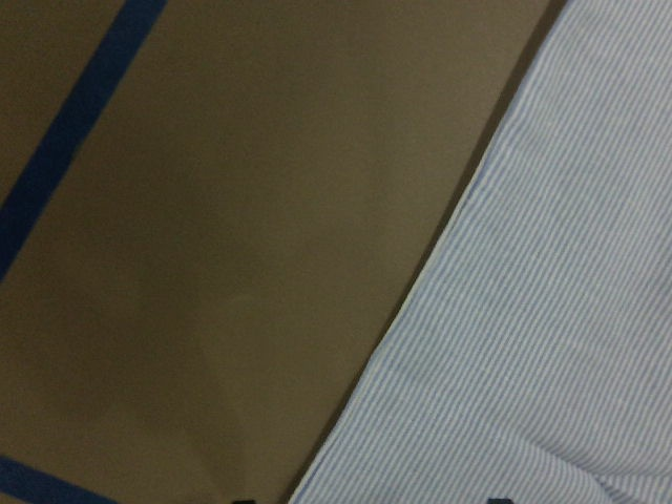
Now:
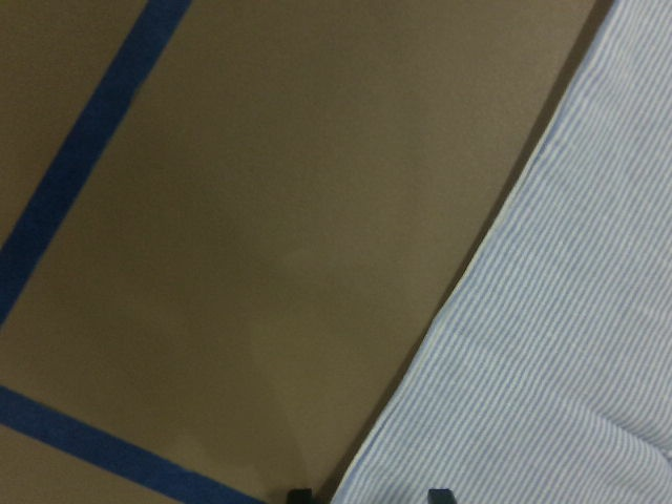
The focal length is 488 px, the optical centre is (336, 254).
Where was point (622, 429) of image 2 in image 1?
[555, 457]
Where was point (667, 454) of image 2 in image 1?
[600, 479]
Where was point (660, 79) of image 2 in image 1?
[583, 125]
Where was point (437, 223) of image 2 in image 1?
[371, 266]
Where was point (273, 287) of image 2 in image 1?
[214, 331]
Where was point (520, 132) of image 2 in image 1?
[449, 179]
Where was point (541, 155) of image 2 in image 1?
[469, 200]
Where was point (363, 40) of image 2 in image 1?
[297, 97]
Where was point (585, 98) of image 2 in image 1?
[510, 145]
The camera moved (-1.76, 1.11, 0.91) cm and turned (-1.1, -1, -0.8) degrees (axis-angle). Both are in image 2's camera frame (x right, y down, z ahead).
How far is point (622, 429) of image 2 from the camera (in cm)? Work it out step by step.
In image 1: (555, 457)
Lens distortion: small
Corrected for the turn = (555, 457) rotated by (1.1, 1, 0.8) degrees = (561, 451)
Shift in x = 561 - 622 = -61 px
Pixels from centre = 561 - 336 = 225 px
Depth = (focal length × move right - pixels from centre × move ahead) / shift = (488 × (-1.76) - 225 × 0.91) / (-61) = (-858.88 - 204.75) / (-61) = -1063.63 / (-61) = 17.4 cm
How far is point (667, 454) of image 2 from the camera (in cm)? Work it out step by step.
In image 1: (600, 479)
Lens distortion: small
Corrected for the turn = (600, 479) rotated by (1.1, 1, 0.8) degrees = (606, 474)
Shift in x = 606 - 667 = -61 px
Pixels from centre = 606 - 336 = 270 px
Depth = (focal length × move right - pixels from centre × move ahead) / shift = (488 × (-1.76) - 270 × 0.91) / (-61) = (-858.88 - 245.7) / (-61) = -1104.58 / (-61) = 18.1 cm
